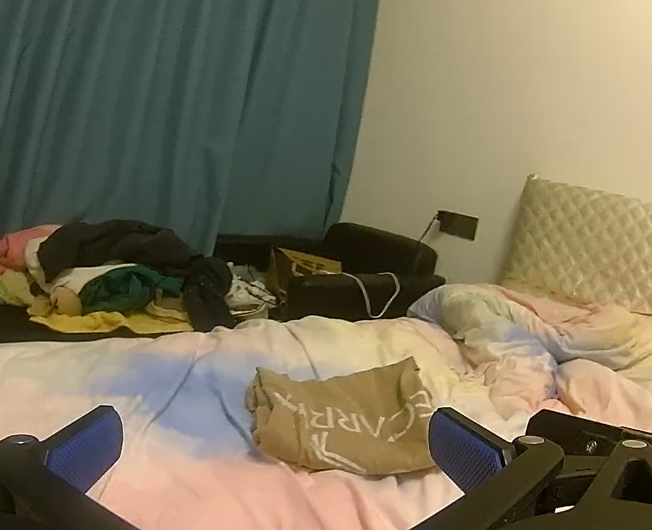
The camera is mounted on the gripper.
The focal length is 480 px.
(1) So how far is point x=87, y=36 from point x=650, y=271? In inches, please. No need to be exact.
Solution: 78
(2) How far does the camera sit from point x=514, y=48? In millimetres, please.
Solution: 1605
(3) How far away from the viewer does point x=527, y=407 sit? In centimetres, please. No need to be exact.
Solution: 74
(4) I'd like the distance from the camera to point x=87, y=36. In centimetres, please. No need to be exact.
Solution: 139
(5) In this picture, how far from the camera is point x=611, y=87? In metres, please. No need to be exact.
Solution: 1.33
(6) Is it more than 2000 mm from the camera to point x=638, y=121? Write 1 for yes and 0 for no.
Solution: 0
